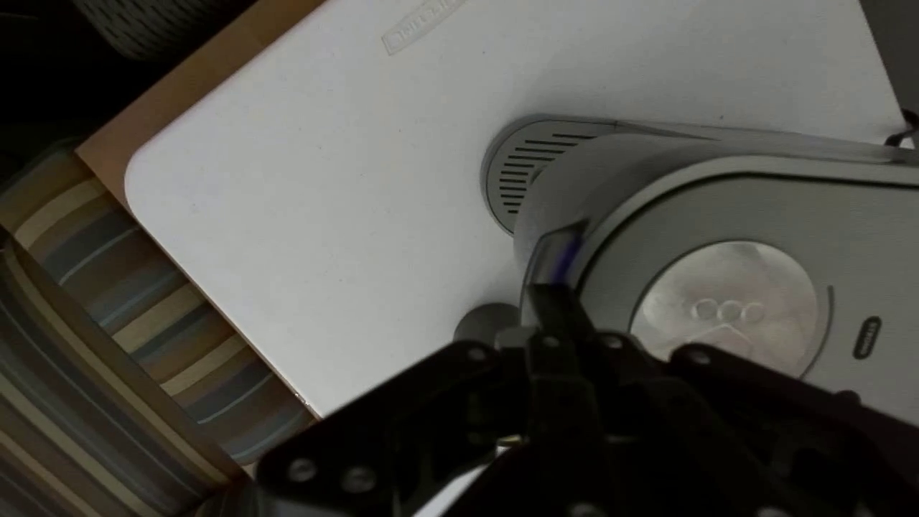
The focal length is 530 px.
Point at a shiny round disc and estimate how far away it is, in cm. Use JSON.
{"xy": [729, 299], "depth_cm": 18.1}
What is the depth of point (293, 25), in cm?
42.0
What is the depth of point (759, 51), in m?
0.442
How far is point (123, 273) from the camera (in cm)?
52.7
